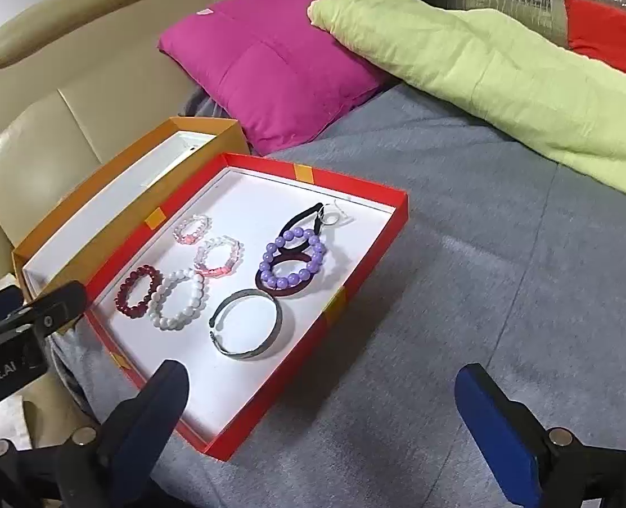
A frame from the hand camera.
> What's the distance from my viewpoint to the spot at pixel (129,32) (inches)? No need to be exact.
Roughly 22 inches
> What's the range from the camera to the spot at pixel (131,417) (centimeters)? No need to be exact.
Roughly 7 centimeters
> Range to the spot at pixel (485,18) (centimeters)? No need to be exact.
Roughly 52 centimeters
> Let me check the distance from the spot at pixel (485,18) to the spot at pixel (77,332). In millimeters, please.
Roughly 869 millimeters
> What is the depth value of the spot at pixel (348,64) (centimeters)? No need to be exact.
Roughly 48 centimeters
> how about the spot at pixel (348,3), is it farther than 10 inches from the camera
Yes
